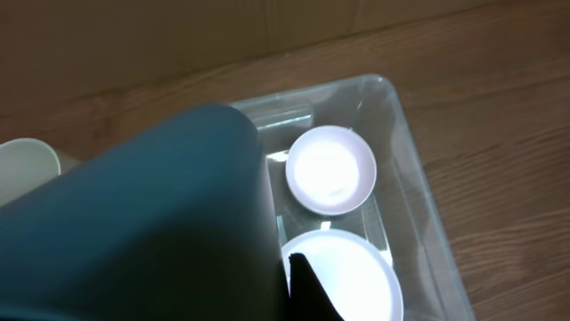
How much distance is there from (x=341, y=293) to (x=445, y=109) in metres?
0.34

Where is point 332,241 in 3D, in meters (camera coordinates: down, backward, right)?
(0.108, -0.394, 0.063)

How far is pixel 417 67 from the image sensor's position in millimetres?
503

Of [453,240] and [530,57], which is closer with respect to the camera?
[453,240]

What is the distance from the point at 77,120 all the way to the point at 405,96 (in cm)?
55.8

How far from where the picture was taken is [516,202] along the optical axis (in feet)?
1.44

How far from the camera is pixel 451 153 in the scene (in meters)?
0.46

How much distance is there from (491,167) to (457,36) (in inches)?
9.63

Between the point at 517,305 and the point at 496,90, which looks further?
the point at 496,90

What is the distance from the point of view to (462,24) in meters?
0.52

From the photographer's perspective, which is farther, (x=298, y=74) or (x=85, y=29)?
(x=298, y=74)

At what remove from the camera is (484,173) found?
452mm

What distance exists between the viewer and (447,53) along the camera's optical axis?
0.51m

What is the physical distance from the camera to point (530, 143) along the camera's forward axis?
464 millimetres

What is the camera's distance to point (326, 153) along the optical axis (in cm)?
39.6

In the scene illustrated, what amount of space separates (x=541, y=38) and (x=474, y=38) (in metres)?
0.12

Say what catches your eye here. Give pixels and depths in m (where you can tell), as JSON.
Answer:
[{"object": "dark blue cup", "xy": [152, 222]}, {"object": "container", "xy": [411, 160], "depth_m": 0.324}]

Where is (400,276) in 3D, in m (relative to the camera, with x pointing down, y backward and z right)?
(0.166, -0.414, 0.164)
